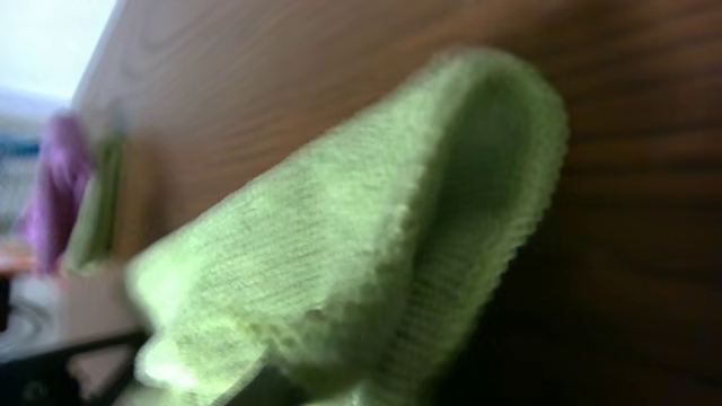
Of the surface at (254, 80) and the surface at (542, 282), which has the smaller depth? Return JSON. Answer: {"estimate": "surface at (542, 282)"}
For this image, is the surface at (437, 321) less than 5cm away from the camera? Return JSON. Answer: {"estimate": false}
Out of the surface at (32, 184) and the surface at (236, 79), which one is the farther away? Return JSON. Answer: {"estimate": "surface at (32, 184)"}
